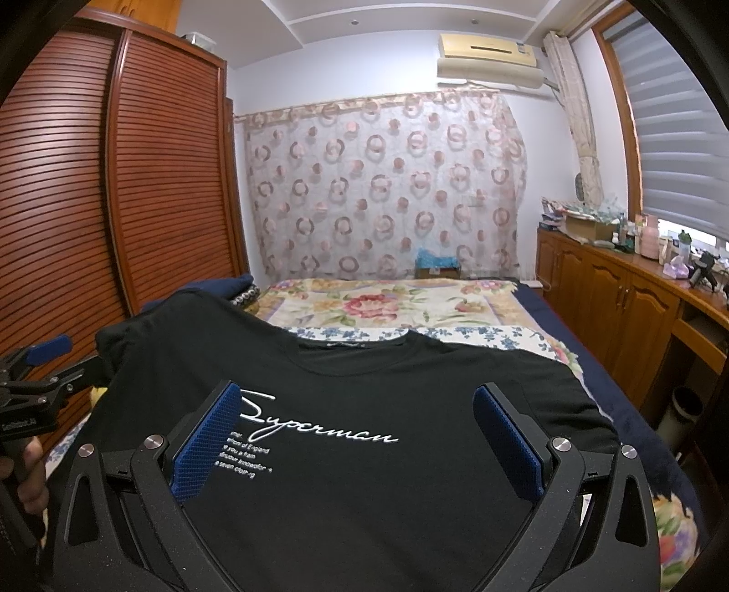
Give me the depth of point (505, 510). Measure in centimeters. 15.5 centimeters
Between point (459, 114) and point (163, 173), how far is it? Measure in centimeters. 196.1 centimeters
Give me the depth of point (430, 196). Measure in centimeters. 195.8 centimeters
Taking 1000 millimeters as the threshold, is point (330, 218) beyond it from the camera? yes
